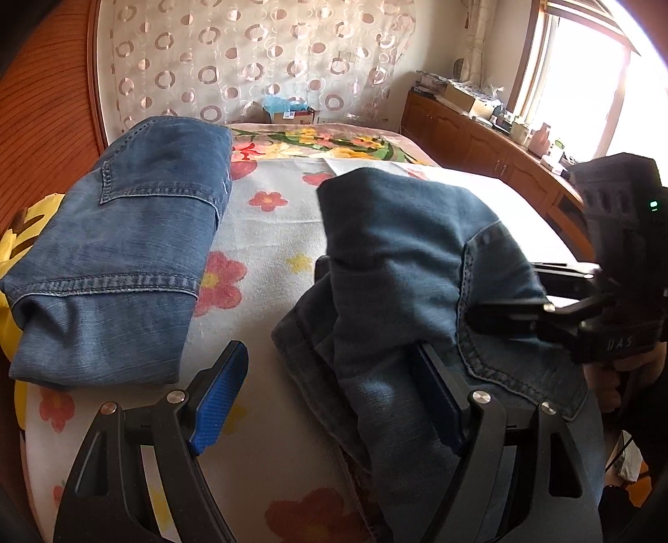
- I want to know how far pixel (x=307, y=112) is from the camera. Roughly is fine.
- The depth is 150 cm.
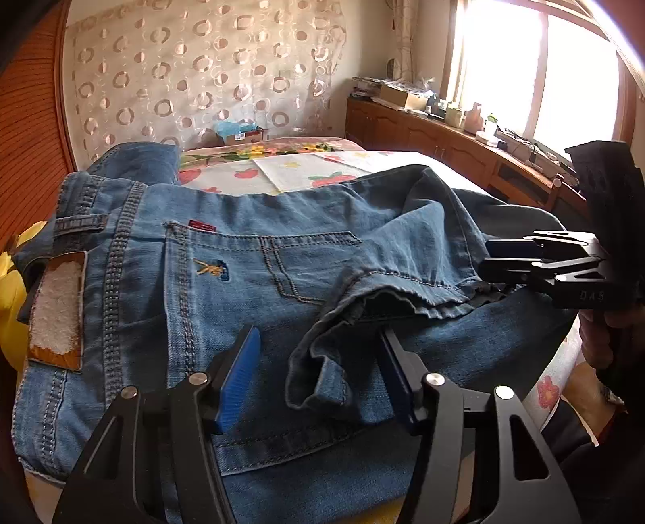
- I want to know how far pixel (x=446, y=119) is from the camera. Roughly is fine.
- The depth is 140 cm.
